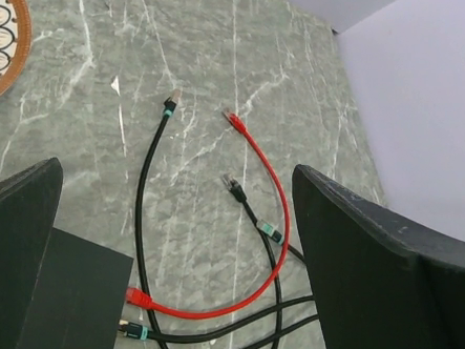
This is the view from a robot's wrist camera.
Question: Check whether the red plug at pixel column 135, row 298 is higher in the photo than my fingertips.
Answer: no

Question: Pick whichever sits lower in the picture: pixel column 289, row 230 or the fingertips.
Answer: pixel column 289, row 230

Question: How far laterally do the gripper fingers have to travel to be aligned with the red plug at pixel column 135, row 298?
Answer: 2 in left

